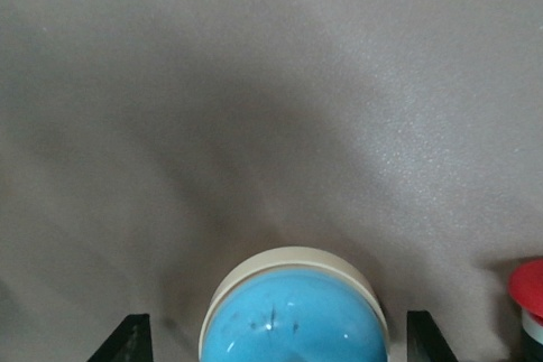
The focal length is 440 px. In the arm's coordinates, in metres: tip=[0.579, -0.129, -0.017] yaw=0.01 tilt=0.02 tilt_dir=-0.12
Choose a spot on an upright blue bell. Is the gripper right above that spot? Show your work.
Upright blue bell: pixel (293, 339)
Spot straight below the gripper: (279, 319)
Gap right in the image ≈ 0.005 m
Gap up in the image ≈ 0.016 m, ignoring height (the point only appears below the landing spot because of the viewpoint)
Image right, in the arm's axes = (cos(yaw), sin(yaw)) = (cos(0.01), sin(0.01)) = (1.000, 0.010)
Image up, in the arm's axes = (-sin(yaw), cos(yaw)) = (-0.010, 1.000)
Move = gap right × image right + gap up × image up = 0.005 × (1.000, 0.010) + 0.016 × (-0.010, 1.000) = (0.005, 0.016) m
Goal = tip + move = (0.579, -0.129) + (0.005, 0.016) = (0.584, -0.113) m
Length of the move = √(0.005² + 0.016²) = 0.017 m
Lined up (within 0.02 m)? 0.017 < 0.02, so yes
